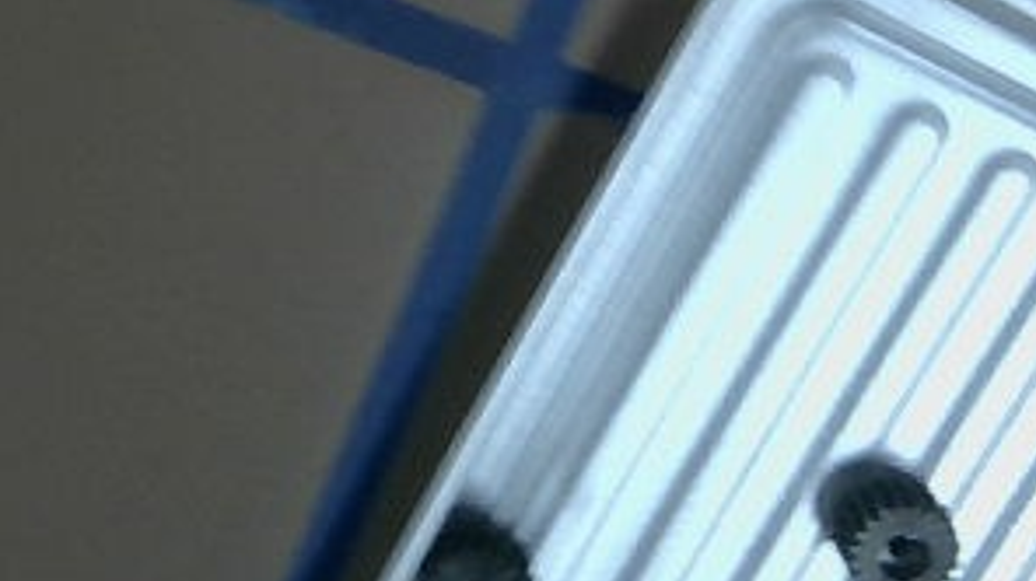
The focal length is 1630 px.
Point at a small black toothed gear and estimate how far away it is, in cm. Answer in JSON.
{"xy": [890, 526], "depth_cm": 29.6}
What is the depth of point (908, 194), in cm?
29.6
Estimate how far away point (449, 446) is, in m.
0.303
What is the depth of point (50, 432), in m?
0.298
